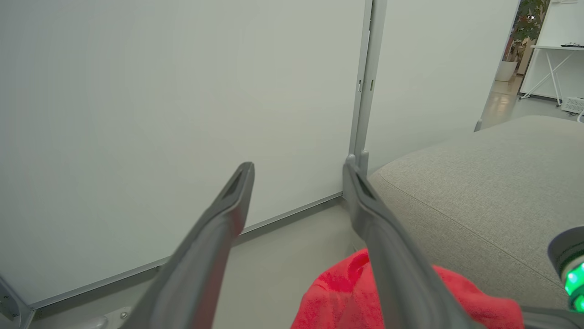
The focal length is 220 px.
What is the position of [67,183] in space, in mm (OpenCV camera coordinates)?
(-444, 49, 419)

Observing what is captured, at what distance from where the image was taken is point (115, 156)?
1.462 feet

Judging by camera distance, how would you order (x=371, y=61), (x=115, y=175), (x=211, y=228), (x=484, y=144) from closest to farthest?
(x=211, y=228) → (x=115, y=175) → (x=484, y=144) → (x=371, y=61)

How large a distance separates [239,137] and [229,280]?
0.404 m

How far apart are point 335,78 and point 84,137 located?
607 millimetres

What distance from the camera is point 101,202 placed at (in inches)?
18.29

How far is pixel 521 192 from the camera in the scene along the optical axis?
394 mm

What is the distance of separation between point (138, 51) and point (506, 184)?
73.7cm

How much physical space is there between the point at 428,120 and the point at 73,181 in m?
1.182

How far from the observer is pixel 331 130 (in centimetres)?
72.3

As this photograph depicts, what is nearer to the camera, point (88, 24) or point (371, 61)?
point (88, 24)

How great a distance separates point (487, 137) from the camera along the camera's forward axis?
62.9 centimetres

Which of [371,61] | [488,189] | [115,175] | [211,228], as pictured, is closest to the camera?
[211,228]

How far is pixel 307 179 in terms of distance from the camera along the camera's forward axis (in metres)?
0.757

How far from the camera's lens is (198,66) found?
456 millimetres

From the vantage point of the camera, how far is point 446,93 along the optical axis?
956 mm

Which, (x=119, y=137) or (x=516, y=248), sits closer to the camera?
(x=516, y=248)

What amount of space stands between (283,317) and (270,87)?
0.571 metres

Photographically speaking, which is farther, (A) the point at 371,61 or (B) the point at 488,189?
(A) the point at 371,61

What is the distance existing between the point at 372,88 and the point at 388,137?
237 mm

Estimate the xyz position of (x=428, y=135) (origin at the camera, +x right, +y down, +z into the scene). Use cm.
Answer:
(62.3, -10.3, 101.7)

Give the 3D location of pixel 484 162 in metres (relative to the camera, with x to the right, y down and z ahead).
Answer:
(0.436, 0.010, 0.494)

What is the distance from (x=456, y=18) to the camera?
2.606 feet
